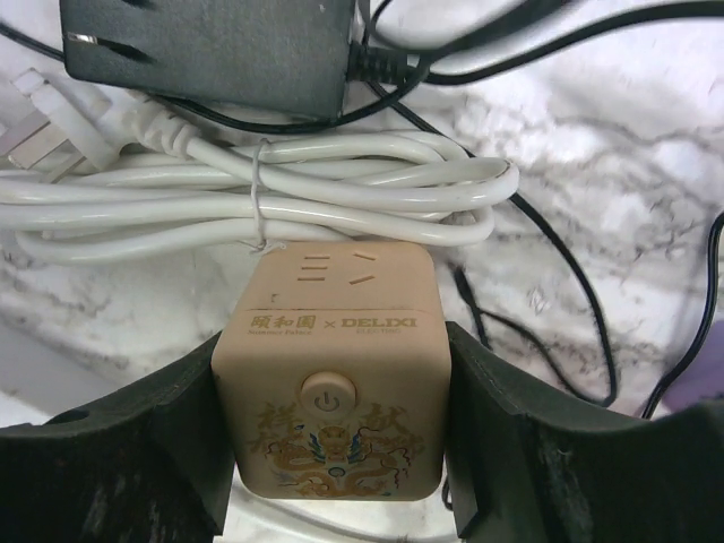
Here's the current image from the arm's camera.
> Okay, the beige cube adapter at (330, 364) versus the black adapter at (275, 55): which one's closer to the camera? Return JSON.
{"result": "beige cube adapter"}
